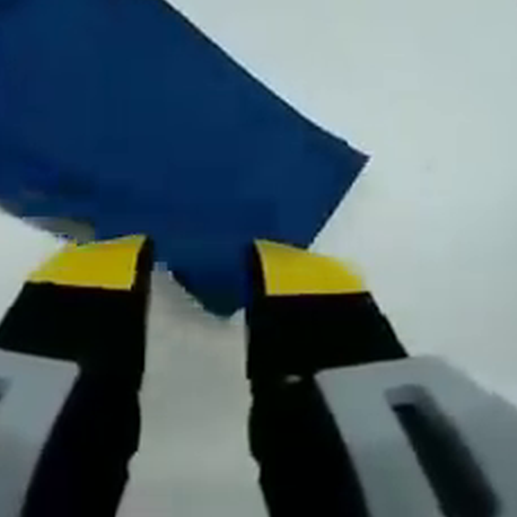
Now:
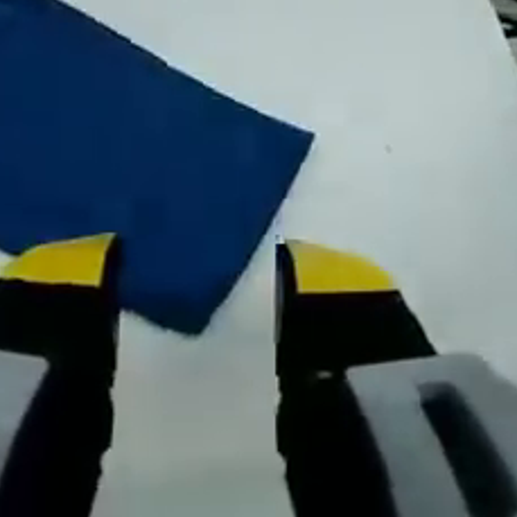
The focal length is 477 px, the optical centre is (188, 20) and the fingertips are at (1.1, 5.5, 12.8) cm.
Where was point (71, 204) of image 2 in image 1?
[103, 183]
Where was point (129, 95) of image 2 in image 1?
[178, 80]
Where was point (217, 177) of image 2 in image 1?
[260, 182]
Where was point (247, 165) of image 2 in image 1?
[290, 175]
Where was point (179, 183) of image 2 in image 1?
[217, 182]
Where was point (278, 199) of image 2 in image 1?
[324, 217]
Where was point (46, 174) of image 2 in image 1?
[74, 147]
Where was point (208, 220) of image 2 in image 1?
[243, 225]
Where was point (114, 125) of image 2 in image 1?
[156, 108]
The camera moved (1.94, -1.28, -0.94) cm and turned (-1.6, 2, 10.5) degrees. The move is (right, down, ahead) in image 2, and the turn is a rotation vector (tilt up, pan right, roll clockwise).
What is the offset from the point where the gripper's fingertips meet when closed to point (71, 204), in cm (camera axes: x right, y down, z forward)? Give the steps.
In image 1: (103, 183)
Lens distortion: too large to triangulate
Depth by eye ≈ 16.3 cm
Right of the camera ≈ -4.3 cm
Down from the camera ≈ 6.8 cm
Offset = (right, down, depth) - fingertips = (-4.3, 6.8, 16.3) - (1.1, 5.5, 12.8) = (-5.4, 1.3, 3.5) cm
Between the fingers? no
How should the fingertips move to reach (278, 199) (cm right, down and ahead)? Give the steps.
In image 1: (324, 217)
Lens distortion: too large to triangulate
Depth by eye ≈ 16.8 cm
Right of the camera ≈ 3.4 cm
Down from the camera ≈ 6.7 cm
Offset = (right, down, depth) - fingertips = (3.4, 6.7, 16.8) - (1.1, 5.5, 12.8) = (2.3, 1.2, 4.0) cm
Between the fingers? no
